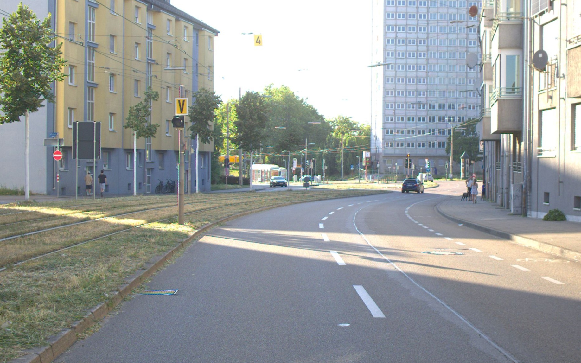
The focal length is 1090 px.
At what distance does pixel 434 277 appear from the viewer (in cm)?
1498

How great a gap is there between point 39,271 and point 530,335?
7093 mm

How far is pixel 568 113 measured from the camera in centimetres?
3218

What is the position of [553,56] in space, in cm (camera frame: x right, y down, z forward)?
(800, -378, 3305)

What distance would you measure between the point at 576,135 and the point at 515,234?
6.83 meters

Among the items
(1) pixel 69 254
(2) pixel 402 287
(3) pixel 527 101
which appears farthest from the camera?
(3) pixel 527 101

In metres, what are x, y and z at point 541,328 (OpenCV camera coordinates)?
(2.38, 1.39, 10.33)

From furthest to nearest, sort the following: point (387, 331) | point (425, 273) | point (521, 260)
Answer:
point (521, 260), point (425, 273), point (387, 331)

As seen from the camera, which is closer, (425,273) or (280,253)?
(425,273)

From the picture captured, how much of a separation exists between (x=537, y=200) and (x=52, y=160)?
131ft

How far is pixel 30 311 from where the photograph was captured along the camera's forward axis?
10.2 m

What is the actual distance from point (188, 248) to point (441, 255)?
174 inches

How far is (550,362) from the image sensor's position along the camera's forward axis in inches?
335

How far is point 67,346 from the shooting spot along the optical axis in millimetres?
8575

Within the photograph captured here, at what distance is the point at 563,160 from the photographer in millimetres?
32642

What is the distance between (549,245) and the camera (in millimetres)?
21922

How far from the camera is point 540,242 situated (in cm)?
2273

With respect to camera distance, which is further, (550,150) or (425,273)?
(550,150)

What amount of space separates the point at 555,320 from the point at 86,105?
63.2m

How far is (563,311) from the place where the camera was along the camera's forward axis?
11.6 m

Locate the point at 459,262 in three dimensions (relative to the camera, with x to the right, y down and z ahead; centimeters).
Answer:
(271, 129, 1738)

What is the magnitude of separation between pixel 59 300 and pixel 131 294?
4.56ft

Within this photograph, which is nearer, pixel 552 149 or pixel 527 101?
pixel 552 149
